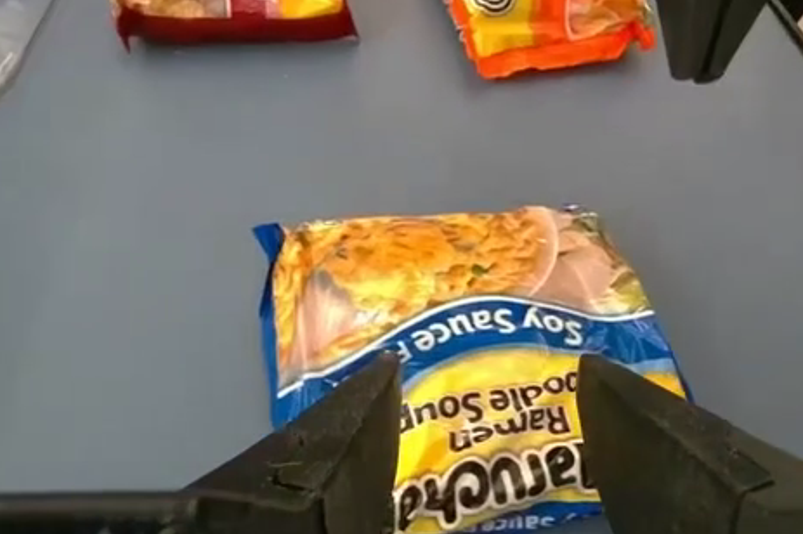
<question>If the red-and-yellow noodle packet seen at [548, 14] were knocked straight sideways toward the closer of the photo's left and right edges, which edge would it head for, left or right?</question>
<answer>Right.</answer>
<question>After applying np.flipud to the image, which would appear higher, the yellow-and-blue packet seen at [495, 293] or the red-and-yellow noodle packet seen at [548, 14]?</question>
<answer>The yellow-and-blue packet.</answer>
<question>Scanning this photo from top to bottom, which do you reach first, the yellow-and-blue packet seen at [495, 293] or the red-and-yellow noodle packet seen at [548, 14]?</question>
<answer>The red-and-yellow noodle packet.</answer>
<question>Suppose a hand presses on the camera-view left side of the red-and-yellow noodle packet seen at [548, 14] and shoves it sideways; will the red-and-yellow noodle packet seen at [548, 14] go away from the gripper or toward the gripper?</question>
<answer>Away from the gripper.</answer>
